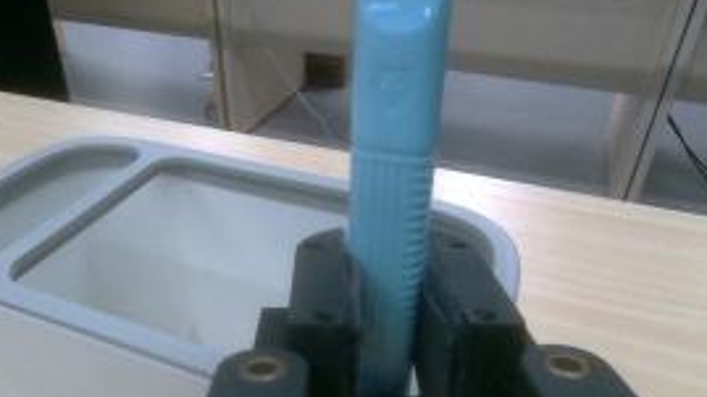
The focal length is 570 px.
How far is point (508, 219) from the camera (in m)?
0.352
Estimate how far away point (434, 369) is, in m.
0.080
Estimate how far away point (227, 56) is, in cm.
161.4
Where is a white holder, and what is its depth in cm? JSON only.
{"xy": [32, 319], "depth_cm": 12.3}
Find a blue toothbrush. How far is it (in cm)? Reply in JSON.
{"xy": [398, 172], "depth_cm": 8.1}
